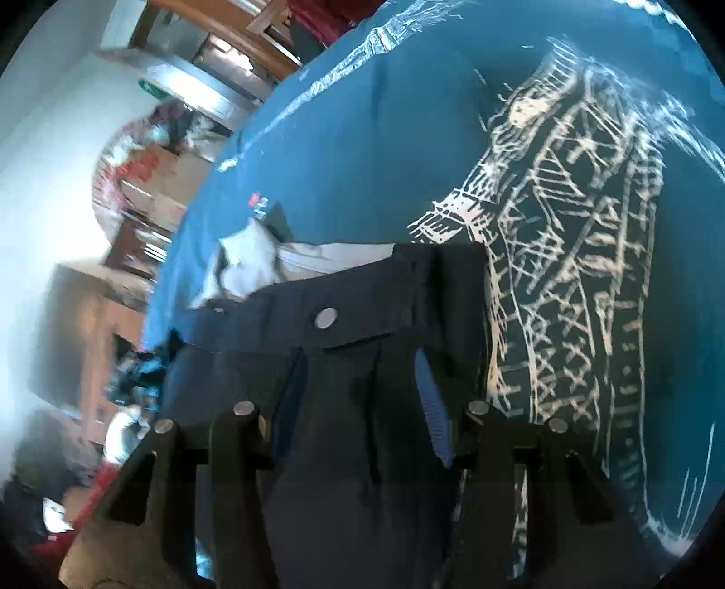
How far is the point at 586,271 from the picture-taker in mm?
81

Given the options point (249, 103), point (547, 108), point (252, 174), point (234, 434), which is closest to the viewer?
point (234, 434)

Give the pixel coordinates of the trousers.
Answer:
(363,453)

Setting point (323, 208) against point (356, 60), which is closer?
point (323, 208)

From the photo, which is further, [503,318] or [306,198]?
[306,198]

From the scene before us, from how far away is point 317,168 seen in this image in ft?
0.943

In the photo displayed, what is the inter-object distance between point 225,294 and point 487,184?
0.303 m

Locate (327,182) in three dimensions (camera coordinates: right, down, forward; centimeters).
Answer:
(-3.0, -10.7, 25.9)

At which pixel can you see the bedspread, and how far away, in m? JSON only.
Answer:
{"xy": [363, 159], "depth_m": 0.227}

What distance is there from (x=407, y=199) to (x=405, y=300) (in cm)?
7.6

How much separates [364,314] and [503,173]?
0.108 meters

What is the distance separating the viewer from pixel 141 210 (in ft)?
4.247

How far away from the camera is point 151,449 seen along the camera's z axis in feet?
0.169

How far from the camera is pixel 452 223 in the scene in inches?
5.69

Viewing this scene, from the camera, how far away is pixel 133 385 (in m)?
0.352

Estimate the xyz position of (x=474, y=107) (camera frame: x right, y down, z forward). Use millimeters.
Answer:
(80, -127, 150)

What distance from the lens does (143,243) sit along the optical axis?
137.9cm

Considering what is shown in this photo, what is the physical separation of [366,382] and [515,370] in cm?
7.2

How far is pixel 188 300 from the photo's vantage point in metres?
0.483
